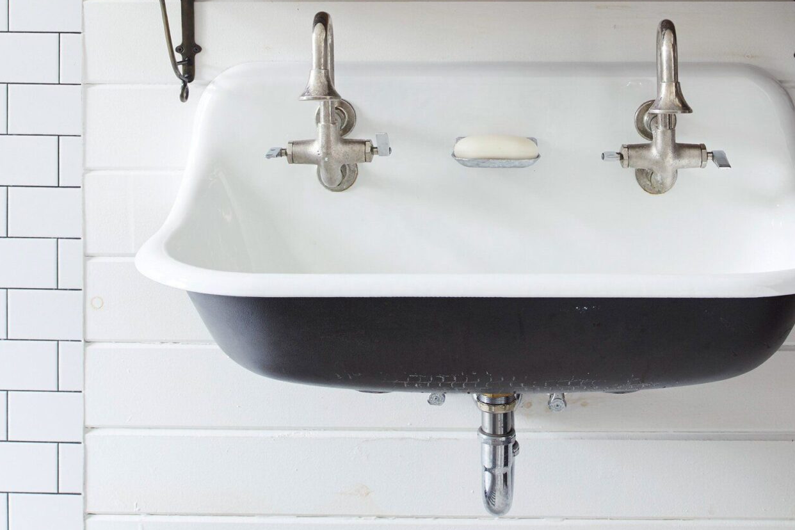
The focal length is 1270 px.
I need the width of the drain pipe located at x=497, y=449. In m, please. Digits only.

0.06

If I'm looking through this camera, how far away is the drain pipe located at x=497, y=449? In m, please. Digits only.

2.02

